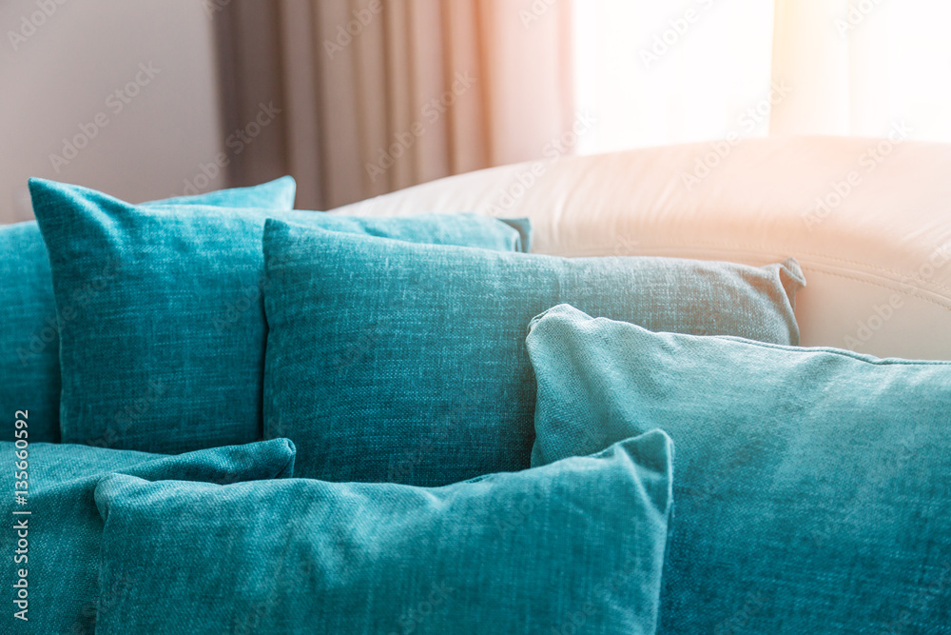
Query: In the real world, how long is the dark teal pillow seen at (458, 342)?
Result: 46.0 centimetres
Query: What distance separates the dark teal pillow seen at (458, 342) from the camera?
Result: 98.4 centimetres
